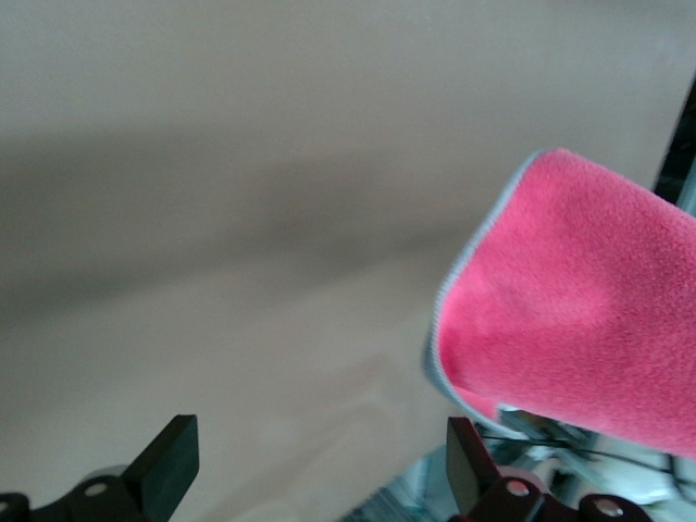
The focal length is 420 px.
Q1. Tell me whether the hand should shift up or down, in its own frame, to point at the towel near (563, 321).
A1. Up.

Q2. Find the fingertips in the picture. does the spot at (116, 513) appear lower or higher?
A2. Lower.

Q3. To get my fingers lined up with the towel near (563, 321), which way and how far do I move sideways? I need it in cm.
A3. 12.2 centimetres to the right.

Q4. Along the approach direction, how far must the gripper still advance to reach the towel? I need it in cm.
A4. 5.9 centimetres.

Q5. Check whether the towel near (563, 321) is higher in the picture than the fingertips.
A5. Yes.

